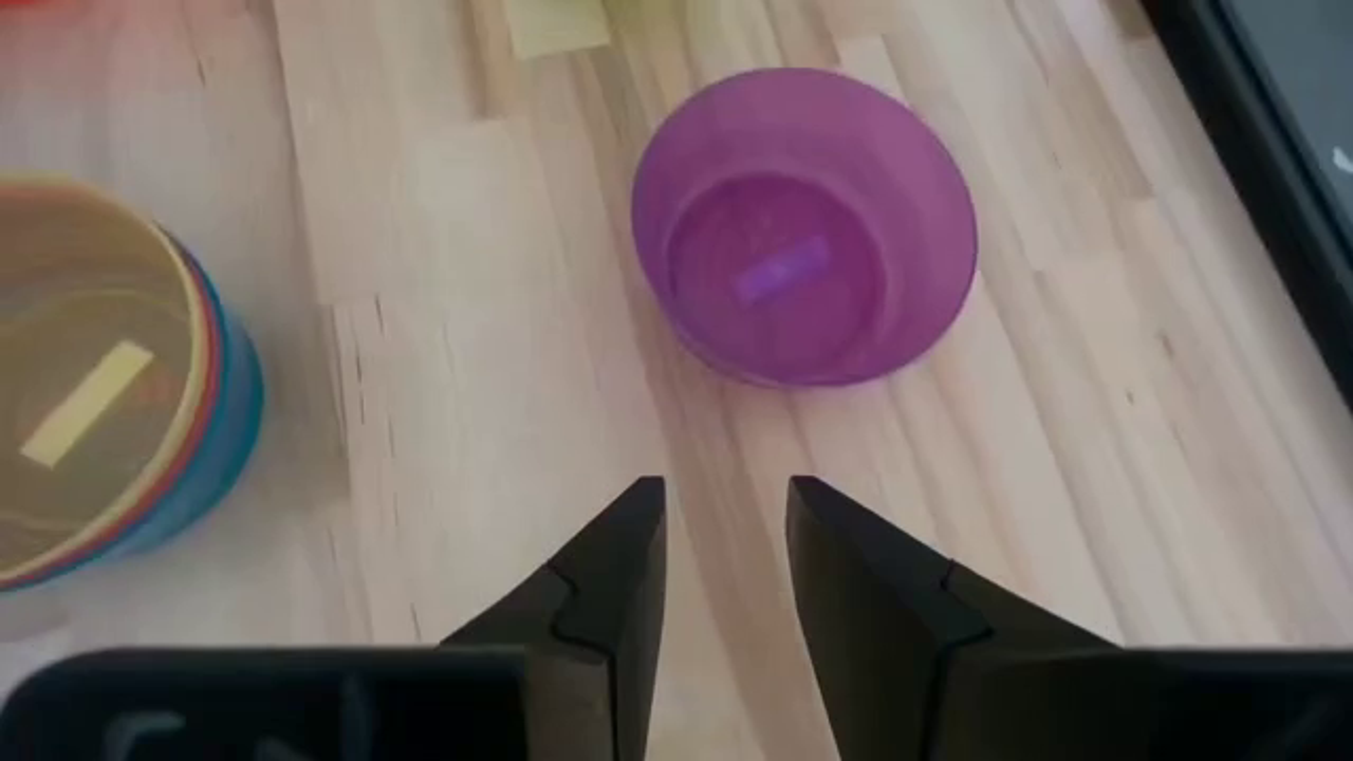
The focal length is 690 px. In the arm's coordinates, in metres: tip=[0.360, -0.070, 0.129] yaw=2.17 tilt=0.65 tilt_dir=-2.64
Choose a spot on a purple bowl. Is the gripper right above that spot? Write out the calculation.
Purple bowl: at (804, 223)
Going straight down, the gripper lands at: (673, 545)
Error right in the picture ~ 0.053 m
Error up in the picture ~ 0.129 m
Picture right, in the arm's axes = (cos(yaw), sin(yaw)) = (cos(2.17), sin(2.17)) = (-0.564, 0.826)
Picture up, in the arm's axes = (-sin(yaw), cos(yaw)) = (-0.826, -0.564)
Move = error right * picture right + error up * picture up = 0.053 * (-0.564, 0.826) + 0.129 * (-0.826, -0.564) = (-0.136, -0.029) m
New position = tip + move = (0.360, -0.070) + (-0.136, -0.029) = (0.224, -0.099) m
Distance to move = sqrt((-0.136)**2 + (-0.029)**2) = 0.139 m
Lined up (within 0.02 m)? 0.139 >= 0.02, so no
